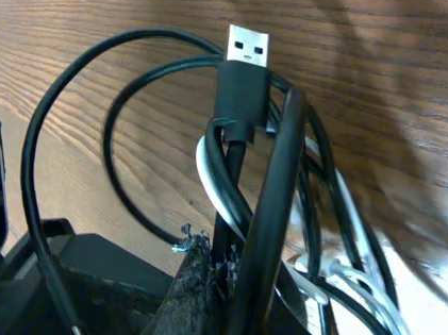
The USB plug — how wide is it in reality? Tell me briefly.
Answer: Something like 0.7 in.
